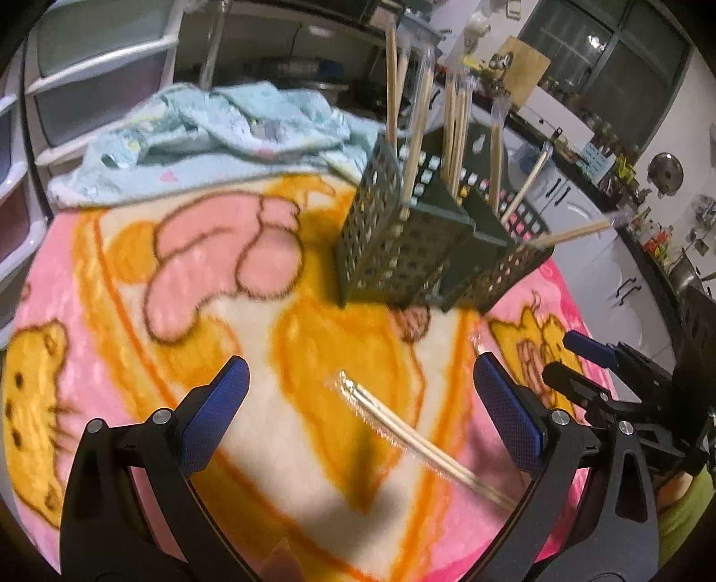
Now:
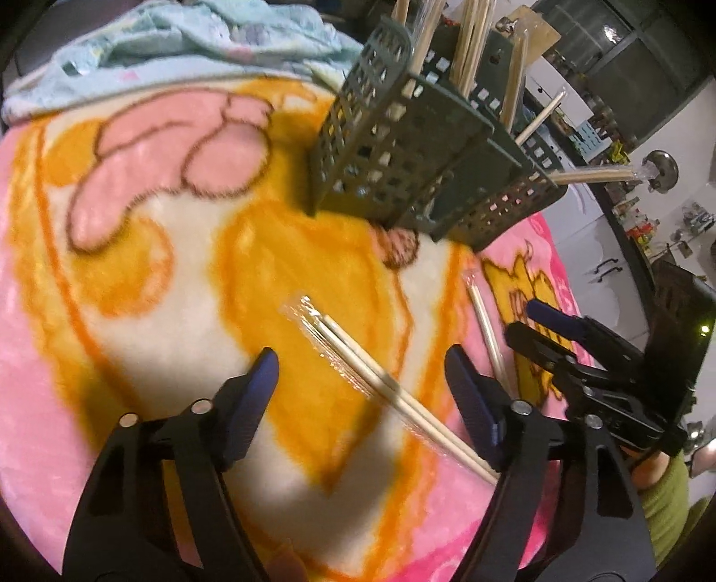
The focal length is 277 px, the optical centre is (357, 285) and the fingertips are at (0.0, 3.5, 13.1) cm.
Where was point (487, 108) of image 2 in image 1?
[477, 190]
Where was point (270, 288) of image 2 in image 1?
[315, 368]
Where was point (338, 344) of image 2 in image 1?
[368, 405]
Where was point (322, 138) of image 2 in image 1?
[343, 239]
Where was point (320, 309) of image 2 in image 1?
[353, 380]
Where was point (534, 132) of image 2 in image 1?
[522, 199]
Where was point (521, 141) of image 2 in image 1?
[507, 217]
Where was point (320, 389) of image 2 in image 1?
[356, 437]
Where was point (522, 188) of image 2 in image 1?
[512, 259]
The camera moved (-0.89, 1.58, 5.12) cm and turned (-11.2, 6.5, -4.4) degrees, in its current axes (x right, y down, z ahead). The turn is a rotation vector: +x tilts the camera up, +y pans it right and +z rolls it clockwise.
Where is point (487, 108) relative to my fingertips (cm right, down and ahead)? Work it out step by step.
In image 1: (477, 190)
Lens distortion: too large to triangulate
Depth by eye ≈ 16.9 cm
Right of the camera ≈ 10.3 cm
Down from the camera ≈ -14.1 cm
From the fingertips = (right, down, depth) - fingertips = (10.3, -14.1, 16.9) - (0.0, 3.5, 13.1) = (10.3, -17.6, 3.8) cm
Between the fingers? no
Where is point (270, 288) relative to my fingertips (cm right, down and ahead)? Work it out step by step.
In image 1: (315, 368)
Lens distortion: too large to triangulate
Depth by eye ≈ 13.4 cm
Right of the camera = (x - centre x) × depth / focal length = (270 - 357) × 13.4 / 277 = -4.2 cm
Down from the camera = (y - centre y) × depth / focal length = (288 - 285) × 13.4 / 277 = 0.1 cm
From the fingertips = (right, down, depth) - fingertips = (-4.2, 0.1, 13.4) - (0.0, 3.5, 13.1) = (-4.2, -3.4, 0.3) cm
Between the fingers? no
